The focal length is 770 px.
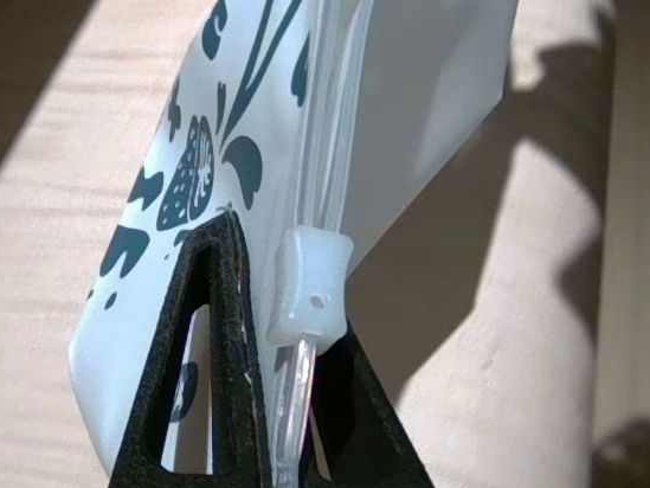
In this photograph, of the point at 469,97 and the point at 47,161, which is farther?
the point at 47,161

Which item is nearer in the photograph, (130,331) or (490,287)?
(130,331)

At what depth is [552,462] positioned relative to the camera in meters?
0.217

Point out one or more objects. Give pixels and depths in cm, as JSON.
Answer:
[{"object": "white slider", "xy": [309, 287], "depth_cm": 8.8}]

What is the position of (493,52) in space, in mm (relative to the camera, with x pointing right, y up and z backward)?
(31, 36, -155)

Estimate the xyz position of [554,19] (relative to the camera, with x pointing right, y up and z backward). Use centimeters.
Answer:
(8.2, 8.3, -30.7)

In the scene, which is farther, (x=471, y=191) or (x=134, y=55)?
(x=134, y=55)

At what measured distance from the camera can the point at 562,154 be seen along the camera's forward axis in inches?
10.80

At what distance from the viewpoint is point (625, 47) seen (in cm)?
138.7

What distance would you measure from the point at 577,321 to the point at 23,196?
0.190 metres

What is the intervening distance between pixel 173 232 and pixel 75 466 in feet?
0.326

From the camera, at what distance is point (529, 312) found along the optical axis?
0.781ft

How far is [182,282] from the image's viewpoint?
10.8 centimetres

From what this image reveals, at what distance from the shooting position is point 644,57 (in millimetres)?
1374

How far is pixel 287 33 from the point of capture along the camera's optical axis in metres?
0.117

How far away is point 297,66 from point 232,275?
0.031 meters

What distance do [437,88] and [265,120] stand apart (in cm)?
4.0

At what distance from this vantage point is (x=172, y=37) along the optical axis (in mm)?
314
